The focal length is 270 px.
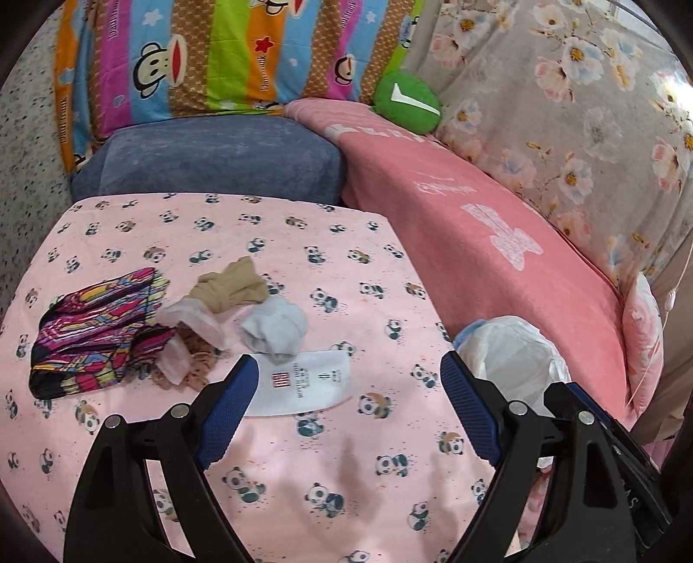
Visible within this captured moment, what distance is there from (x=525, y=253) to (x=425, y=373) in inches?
18.42

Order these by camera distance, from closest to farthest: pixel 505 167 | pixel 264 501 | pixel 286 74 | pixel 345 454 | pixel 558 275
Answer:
pixel 264 501
pixel 345 454
pixel 558 275
pixel 286 74
pixel 505 167

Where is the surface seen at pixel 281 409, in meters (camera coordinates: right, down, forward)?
(-0.060, 0.118, 0.219)

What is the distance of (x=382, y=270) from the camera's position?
409 mm

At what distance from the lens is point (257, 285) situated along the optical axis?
0.289 m

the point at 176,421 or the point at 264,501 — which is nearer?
the point at 176,421

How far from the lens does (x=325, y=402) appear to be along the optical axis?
0.769 feet

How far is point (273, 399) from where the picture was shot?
22.4cm

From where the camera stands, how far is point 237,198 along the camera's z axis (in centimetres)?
43.0

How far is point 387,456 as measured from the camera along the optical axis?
21.8cm

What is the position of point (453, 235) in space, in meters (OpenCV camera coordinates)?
(0.231, -0.100, 0.542)

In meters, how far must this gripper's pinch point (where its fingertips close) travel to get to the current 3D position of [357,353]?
0.170

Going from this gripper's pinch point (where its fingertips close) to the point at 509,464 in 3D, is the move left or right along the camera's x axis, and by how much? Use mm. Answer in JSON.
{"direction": "right", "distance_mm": 43}

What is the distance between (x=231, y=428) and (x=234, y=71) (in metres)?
1.007

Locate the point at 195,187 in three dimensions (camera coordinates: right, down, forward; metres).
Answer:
(-0.358, -0.221, 0.530)

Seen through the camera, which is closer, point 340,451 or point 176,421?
point 176,421

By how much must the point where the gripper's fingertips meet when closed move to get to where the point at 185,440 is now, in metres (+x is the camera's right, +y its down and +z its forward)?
(-0.047, 0.012, -0.073)

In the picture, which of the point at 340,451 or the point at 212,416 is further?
the point at 340,451

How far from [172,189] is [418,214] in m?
0.580

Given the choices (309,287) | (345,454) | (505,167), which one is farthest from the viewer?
(505,167)

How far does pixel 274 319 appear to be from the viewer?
0.798 feet

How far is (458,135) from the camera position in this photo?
106.6 cm

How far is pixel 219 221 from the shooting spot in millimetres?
370

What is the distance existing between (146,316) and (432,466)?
345 mm

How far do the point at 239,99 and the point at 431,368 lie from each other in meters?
1.022

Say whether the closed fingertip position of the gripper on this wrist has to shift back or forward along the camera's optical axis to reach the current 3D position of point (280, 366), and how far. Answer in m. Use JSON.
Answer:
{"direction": "forward", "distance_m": 0.116}

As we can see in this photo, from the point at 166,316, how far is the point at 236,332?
8.4 centimetres
